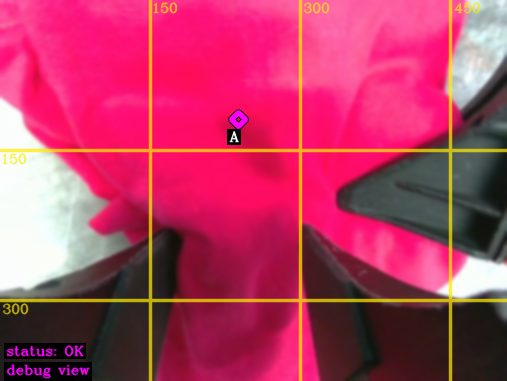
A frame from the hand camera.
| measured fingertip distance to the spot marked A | 5.1 cm |
